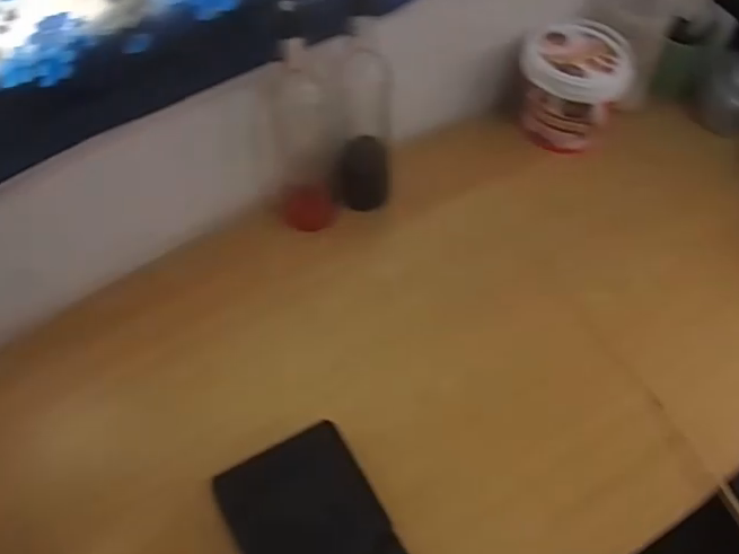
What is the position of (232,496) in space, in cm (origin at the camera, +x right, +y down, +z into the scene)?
(-12.9, 20.0, 61.1)

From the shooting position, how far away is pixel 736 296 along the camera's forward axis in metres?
0.74

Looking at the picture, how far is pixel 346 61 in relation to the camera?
0.66 metres

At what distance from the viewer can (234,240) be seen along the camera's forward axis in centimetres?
79.8

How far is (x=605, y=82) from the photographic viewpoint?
0.77 m

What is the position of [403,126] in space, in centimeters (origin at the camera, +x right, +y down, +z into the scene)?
(3.7, -17.2, 77.6)

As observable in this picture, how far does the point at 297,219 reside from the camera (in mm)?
805

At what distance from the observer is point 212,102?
0.65 metres

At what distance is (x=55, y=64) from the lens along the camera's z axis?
0.54 metres

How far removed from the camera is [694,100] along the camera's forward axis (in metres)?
0.87

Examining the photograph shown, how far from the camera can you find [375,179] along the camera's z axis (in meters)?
0.80
